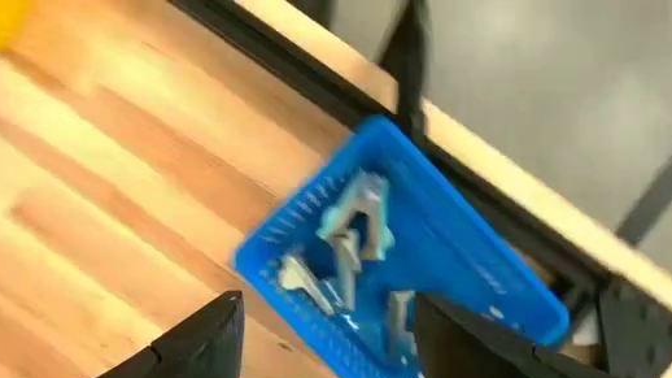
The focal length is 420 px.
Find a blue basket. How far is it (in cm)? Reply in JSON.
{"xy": [494, 292], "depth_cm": 26.4}
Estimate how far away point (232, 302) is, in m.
0.097
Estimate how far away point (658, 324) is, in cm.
25.2
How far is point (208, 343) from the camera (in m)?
0.076
